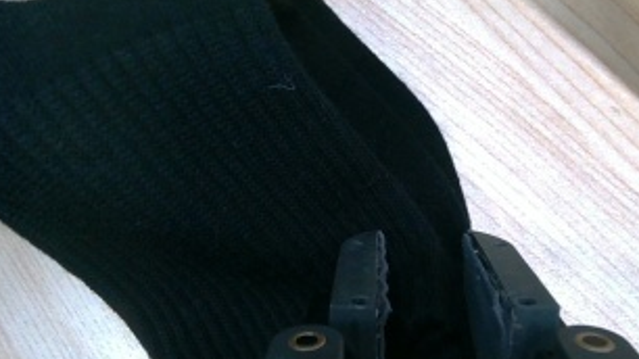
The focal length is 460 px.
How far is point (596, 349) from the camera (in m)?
0.07
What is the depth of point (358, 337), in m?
0.07
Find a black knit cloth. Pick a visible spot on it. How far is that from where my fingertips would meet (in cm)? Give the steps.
Where the fingertips would meet: pixel (419, 266), depth ≈ 11.2 cm
Black knit cloth: pixel (186, 134), depth ≈ 9.0 cm
Forward = object depth − fingertip depth = 9.0 − 11.2 = -2.2 cm
Right of the fingertips ≈ -4.8 cm
Down from the fingertips ≈ -2.7 cm
Straight-line distance = √(forward² + right² + down²) = √((-2.2)² + (-4.8)² + (-2.7)²) = 5.9 cm
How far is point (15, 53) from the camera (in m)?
0.08
